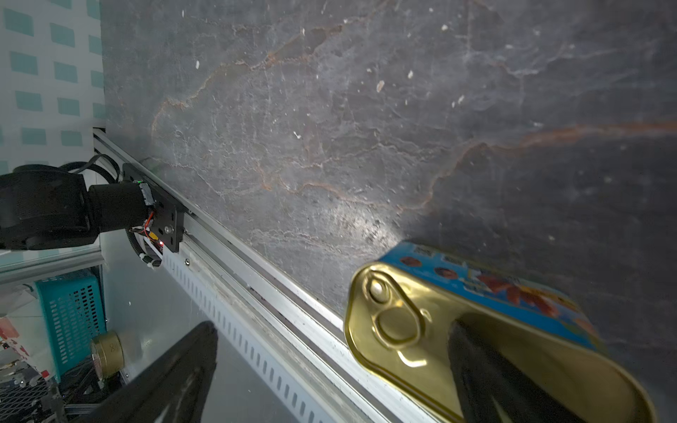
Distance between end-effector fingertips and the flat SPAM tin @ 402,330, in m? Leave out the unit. 0.036
